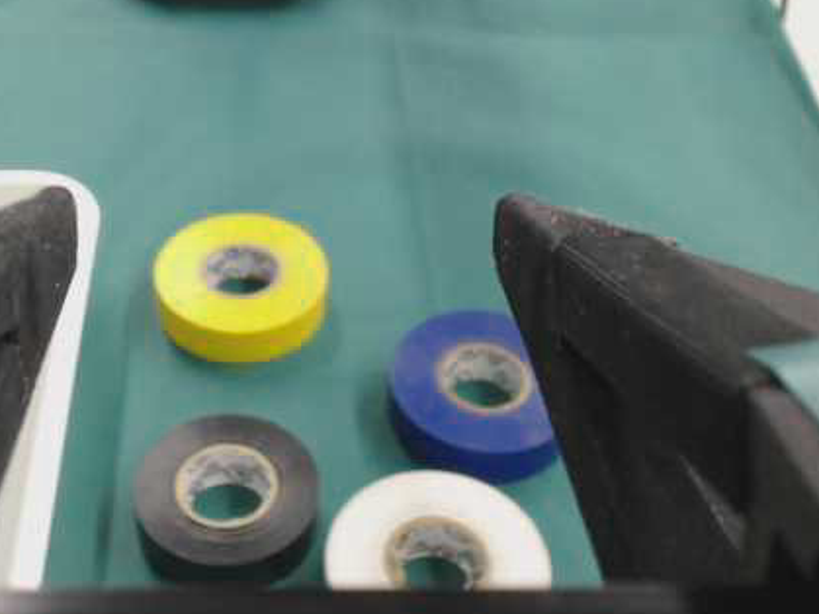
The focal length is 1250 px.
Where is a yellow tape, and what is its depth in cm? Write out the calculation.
Location: (237, 276)
Edges: (155, 287), (327, 287)
Apparent size = 327 - 155 = 172 px
Real size ≈ 7.3 cm
Depth = focal length × real size / apparent size = 1250 × 7.3 / 172 = 53.1 cm
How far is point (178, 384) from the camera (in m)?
0.518
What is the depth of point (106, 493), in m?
0.472
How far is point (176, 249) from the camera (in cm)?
55.2
